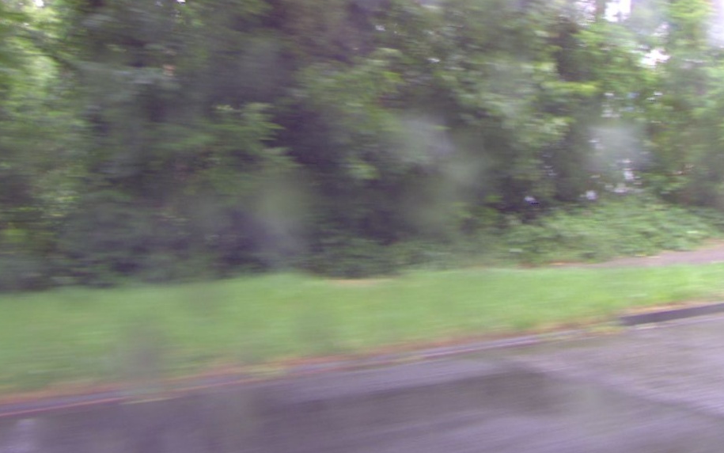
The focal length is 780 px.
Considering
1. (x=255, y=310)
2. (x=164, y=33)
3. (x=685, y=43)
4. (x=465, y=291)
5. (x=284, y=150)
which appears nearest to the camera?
(x=255, y=310)

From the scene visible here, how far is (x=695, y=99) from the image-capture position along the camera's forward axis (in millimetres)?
19598

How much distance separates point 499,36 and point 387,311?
10.2 meters

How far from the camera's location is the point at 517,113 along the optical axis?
14.5m

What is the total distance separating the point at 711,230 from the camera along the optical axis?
63.3ft

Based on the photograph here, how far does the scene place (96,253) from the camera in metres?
12.8

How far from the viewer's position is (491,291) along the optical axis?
844 centimetres

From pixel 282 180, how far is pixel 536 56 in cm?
648

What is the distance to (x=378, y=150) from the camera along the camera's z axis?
48.7 ft

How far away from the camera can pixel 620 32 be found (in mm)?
17428

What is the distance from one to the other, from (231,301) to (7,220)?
7427 mm

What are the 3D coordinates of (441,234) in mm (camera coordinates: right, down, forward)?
(1541, 147, 15917)

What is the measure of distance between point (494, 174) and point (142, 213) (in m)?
8.82

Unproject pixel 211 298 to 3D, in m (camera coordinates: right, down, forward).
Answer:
(-1.47, 0.67, 7.50)

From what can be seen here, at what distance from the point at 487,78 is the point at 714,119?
7690mm

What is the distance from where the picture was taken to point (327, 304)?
7.45 m

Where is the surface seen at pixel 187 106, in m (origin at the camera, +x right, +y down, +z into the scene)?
(-3.20, -2.09, 13.87)

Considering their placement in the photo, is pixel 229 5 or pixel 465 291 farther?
pixel 229 5

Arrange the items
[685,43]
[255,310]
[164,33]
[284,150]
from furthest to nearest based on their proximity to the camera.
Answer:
[685,43] > [284,150] > [164,33] > [255,310]

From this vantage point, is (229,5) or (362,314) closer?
(362,314)

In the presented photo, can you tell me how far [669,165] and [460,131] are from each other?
684cm

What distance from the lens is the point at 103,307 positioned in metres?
6.78

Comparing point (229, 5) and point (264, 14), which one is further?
point (264, 14)
